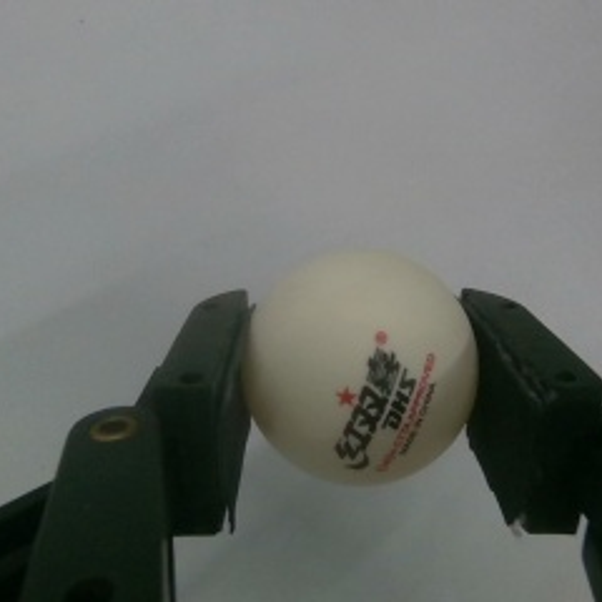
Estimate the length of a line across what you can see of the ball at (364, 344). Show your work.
Physical size ≈ 3.2 cm
Endpoints: (346, 483), (377, 255)
Apparent size = sqrt((377 - 346)^2 + (483 - 255)^2) = 230 px
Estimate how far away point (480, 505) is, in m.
0.152
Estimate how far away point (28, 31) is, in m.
0.199
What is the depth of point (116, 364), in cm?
15.1
